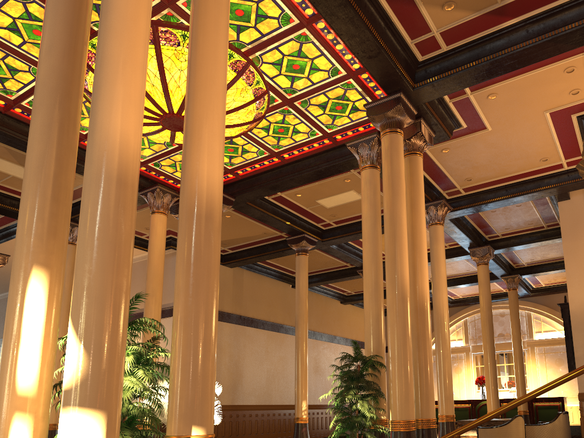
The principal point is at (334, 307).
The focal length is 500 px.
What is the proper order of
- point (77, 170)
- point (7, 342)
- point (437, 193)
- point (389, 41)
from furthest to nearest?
point (437, 193) → point (77, 170) → point (389, 41) → point (7, 342)

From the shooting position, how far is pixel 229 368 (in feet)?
53.3

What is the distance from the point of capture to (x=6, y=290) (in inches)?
818

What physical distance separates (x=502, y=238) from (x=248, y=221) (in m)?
7.78

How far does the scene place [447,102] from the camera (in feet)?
27.9

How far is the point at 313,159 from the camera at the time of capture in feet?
33.2

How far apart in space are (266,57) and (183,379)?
5531mm

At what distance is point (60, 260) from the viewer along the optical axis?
12.4 feet

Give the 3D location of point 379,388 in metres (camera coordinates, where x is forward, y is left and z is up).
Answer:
(7.54, -0.75, -1.23)

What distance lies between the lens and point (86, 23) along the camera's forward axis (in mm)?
4214

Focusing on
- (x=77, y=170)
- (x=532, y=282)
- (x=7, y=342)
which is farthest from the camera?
(x=532, y=282)

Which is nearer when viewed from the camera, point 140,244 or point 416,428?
point 416,428

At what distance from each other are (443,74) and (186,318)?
5763 millimetres

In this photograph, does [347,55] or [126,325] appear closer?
[126,325]

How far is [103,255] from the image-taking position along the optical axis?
3.18m

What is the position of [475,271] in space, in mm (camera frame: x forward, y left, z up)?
(19057, -5527, 1390)

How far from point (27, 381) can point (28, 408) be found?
190 millimetres

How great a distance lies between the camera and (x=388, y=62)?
277 inches

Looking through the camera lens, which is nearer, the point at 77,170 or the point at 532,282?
the point at 77,170

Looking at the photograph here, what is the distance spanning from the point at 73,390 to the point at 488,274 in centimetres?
1377

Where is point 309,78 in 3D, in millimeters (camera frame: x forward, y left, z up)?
(7773, 390, 3589)

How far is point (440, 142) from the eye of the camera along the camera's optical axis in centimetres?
918

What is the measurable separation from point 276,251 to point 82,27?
11.2m
